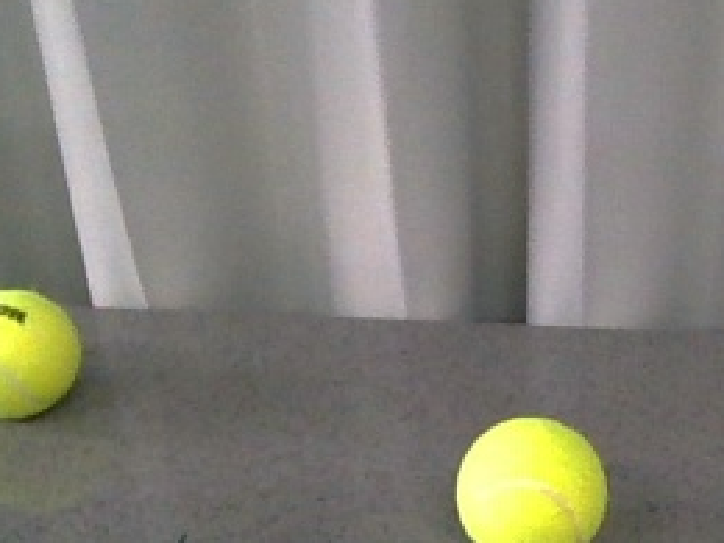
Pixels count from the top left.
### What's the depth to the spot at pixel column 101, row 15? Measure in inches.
About 26.0 in.

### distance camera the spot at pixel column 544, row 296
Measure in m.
About 0.713 m.

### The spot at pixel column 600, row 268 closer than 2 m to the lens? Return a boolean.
True

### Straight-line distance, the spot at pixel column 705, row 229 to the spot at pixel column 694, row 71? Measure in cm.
About 11.0 cm.

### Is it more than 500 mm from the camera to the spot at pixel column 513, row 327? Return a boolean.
True

